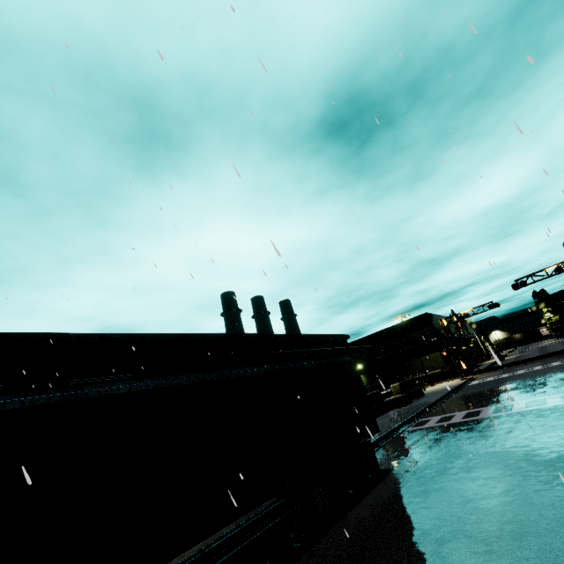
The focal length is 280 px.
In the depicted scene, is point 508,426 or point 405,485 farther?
point 508,426

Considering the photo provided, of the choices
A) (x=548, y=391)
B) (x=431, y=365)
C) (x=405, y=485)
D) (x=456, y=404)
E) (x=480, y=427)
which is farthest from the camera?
(x=431, y=365)

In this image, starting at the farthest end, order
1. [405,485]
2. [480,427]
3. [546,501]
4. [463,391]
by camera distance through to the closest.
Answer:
1. [463,391]
2. [480,427]
3. [405,485]
4. [546,501]

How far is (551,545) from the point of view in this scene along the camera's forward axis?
4281 millimetres

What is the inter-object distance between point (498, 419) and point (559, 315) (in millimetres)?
94859

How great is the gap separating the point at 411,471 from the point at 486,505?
3628mm

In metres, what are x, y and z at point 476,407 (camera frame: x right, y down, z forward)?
(11.43, 7.39, 16.59)

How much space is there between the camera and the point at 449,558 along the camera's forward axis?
464cm

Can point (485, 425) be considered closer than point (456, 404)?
Yes

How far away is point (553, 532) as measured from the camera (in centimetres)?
454

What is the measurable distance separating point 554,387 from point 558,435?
10221mm

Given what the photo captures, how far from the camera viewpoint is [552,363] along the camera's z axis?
27.5 metres

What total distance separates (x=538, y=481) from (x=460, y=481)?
67.1 inches

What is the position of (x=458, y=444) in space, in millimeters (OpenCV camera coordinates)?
(6603, 6076, 10539)

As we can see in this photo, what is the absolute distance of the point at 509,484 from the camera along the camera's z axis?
650cm

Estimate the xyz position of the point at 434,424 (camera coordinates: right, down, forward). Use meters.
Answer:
(8.28, 7.70, 15.27)

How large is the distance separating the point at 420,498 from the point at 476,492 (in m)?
1.28

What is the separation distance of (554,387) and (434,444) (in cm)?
1028

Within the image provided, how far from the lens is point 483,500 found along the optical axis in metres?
6.14

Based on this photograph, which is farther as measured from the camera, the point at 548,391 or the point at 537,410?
the point at 548,391

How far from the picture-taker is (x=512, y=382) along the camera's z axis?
22.8 m

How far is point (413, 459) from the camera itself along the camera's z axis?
33.8 feet

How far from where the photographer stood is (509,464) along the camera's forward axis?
24.7ft
